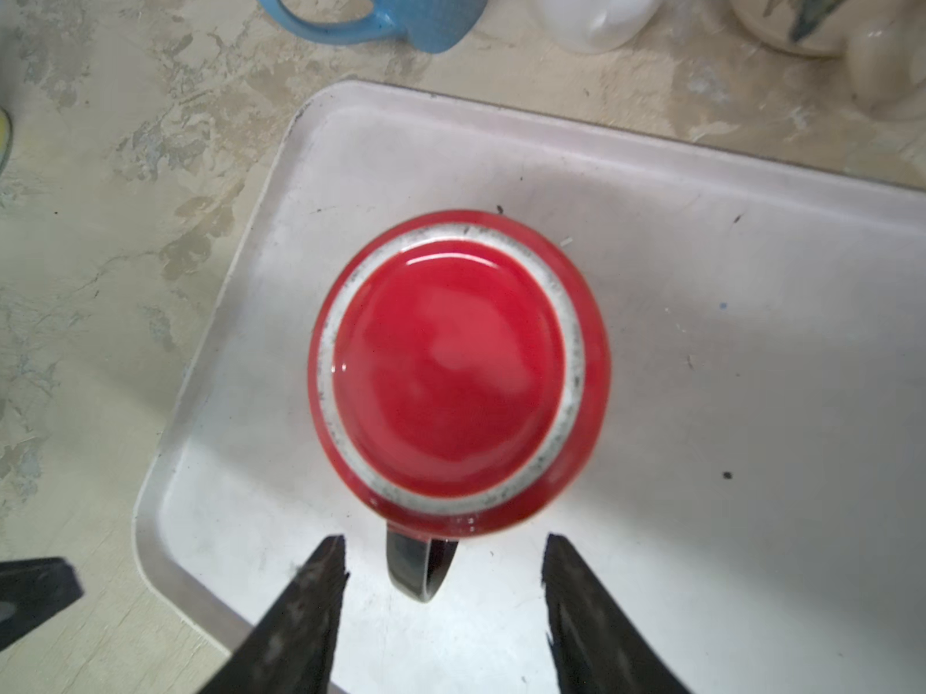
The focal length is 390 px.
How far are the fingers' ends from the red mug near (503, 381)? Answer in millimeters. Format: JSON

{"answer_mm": 46}

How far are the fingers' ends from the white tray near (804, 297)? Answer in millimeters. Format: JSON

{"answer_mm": 170}

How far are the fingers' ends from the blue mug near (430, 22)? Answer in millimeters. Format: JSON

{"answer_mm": 228}

